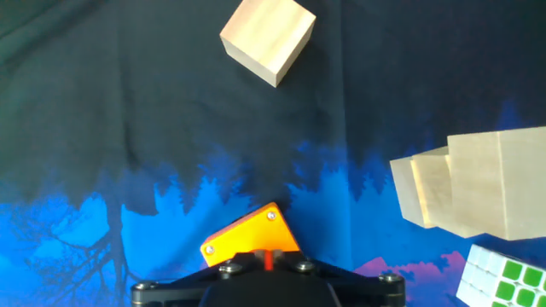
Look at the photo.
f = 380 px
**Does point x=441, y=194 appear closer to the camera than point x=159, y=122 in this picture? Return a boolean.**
true

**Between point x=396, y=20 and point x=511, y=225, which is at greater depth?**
point x=396, y=20

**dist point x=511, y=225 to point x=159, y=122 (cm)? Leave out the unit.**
30.7

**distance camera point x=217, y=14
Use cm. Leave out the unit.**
38.7

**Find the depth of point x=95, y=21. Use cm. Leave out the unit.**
38.4

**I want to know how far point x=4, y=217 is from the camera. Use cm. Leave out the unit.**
37.9

